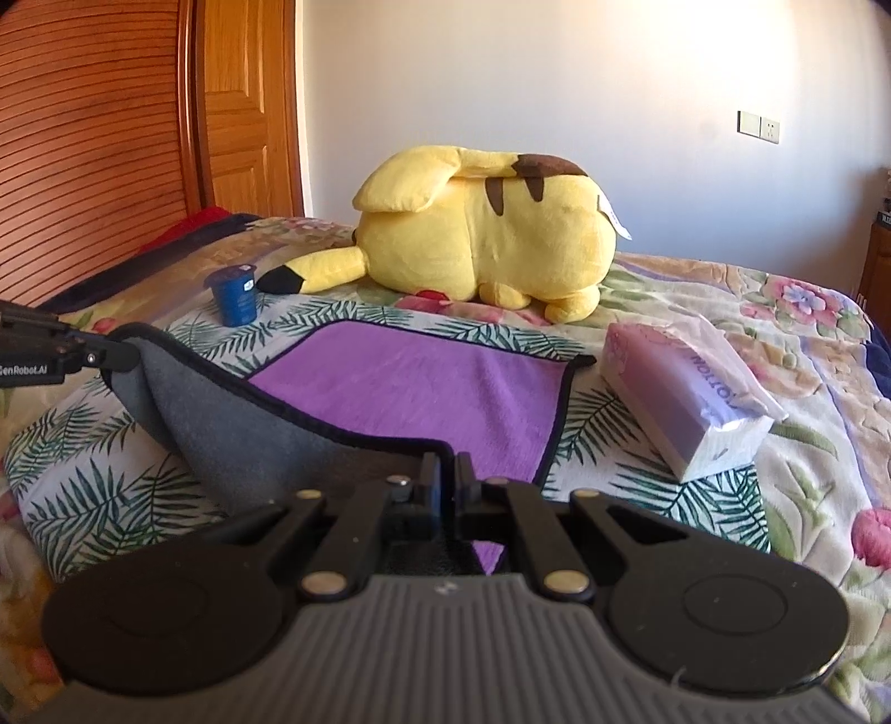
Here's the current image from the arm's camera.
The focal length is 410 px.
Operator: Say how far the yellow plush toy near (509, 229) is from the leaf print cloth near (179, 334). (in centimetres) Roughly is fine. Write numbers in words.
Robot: Forty-five centimetres.
